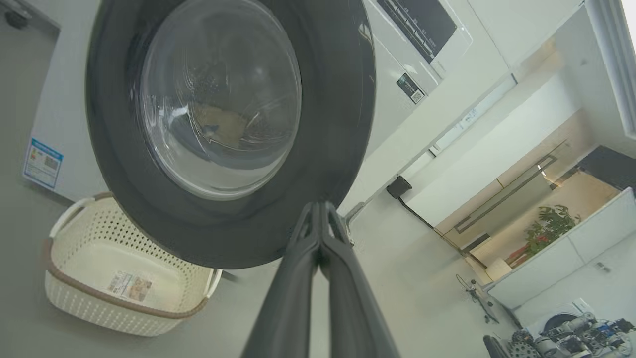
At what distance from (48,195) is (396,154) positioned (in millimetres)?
1347

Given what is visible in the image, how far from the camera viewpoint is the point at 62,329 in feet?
1.311

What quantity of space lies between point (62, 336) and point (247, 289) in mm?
420

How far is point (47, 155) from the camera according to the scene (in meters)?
0.485

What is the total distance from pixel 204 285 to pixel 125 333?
16.7 centimetres

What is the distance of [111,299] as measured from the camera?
1.235 feet

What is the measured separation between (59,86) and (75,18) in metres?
0.132

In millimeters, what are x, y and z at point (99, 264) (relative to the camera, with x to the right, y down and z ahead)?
(-482, 199, 510)

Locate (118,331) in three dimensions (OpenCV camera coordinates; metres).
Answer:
(-0.394, 0.310, 0.454)

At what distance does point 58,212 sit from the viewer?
1.749 feet

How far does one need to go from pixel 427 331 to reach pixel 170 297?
1.329m

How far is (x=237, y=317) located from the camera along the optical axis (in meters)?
0.643

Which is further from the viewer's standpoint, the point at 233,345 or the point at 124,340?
the point at 233,345

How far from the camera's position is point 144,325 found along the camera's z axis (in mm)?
430

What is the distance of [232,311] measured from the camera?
648mm

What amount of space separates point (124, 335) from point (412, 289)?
1588mm

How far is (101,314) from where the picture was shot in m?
0.398

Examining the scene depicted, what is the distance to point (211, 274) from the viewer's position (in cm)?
53.2

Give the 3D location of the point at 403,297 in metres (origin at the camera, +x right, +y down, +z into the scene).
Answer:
(0.500, 0.729, 1.414)

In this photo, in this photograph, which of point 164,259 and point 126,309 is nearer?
point 126,309
